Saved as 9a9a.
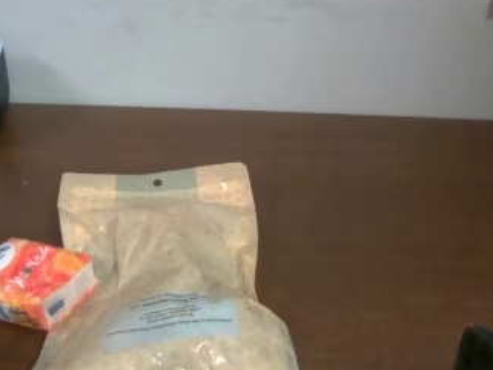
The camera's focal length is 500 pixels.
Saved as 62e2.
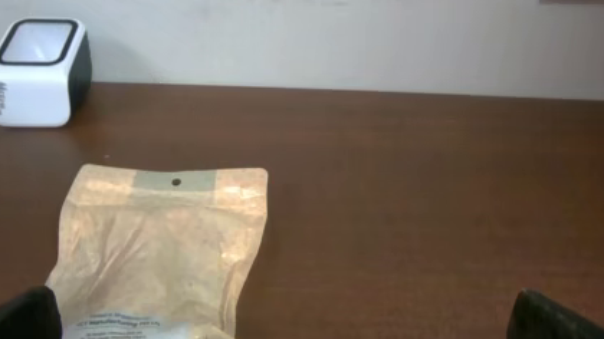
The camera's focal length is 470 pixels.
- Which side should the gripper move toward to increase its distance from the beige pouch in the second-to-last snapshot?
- Right.
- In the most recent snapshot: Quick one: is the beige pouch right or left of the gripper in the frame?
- Left.
